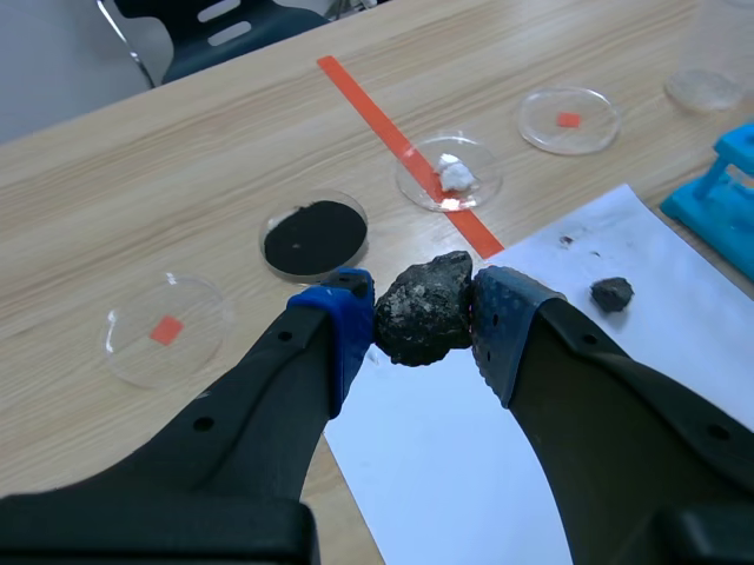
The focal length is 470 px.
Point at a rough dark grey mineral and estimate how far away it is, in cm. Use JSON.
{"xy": [422, 311], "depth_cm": 12.8}
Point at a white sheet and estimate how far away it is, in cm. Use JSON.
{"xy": [441, 467], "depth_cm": 27.5}
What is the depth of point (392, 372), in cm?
31.0
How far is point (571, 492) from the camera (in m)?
0.10
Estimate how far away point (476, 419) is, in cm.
28.9
